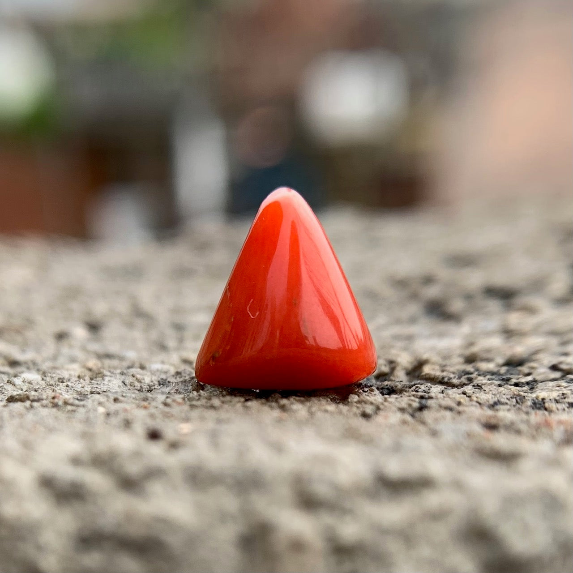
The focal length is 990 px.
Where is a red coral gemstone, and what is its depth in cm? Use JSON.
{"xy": [286, 309], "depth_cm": 6.1}
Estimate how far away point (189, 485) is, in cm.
4.9
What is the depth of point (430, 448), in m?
0.051
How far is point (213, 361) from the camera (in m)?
0.062
